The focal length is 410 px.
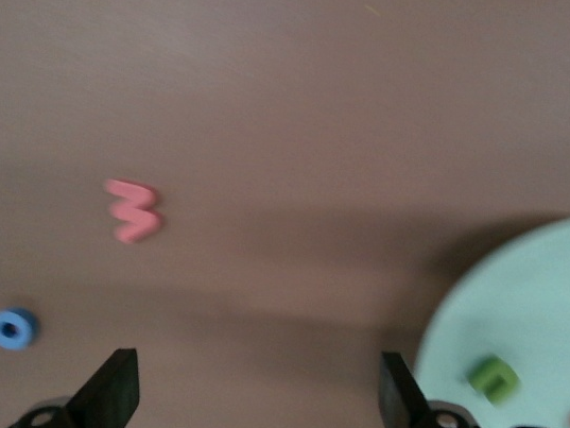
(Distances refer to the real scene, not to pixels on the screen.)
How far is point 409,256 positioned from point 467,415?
13.3 cm

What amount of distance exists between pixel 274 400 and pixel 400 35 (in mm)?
228

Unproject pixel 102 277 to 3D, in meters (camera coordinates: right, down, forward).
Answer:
(-0.110, 0.038, 0.248)

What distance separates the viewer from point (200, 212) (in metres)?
0.24

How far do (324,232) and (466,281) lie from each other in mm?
81

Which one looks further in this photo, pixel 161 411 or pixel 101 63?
pixel 161 411

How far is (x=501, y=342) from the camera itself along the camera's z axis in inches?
9.53

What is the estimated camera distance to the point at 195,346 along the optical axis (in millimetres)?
254

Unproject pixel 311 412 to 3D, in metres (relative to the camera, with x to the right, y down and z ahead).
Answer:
(0.017, 0.126, 0.260)

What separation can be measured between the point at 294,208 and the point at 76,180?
0.416 feet

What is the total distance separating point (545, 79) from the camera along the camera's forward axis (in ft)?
0.72

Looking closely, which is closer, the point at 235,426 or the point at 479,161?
the point at 479,161

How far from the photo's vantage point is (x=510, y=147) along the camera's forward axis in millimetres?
225

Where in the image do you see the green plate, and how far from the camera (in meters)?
(551,296), 0.236 meters

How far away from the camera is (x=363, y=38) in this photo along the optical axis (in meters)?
0.22

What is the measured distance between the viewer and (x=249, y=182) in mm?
234

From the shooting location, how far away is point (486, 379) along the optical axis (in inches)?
9.51
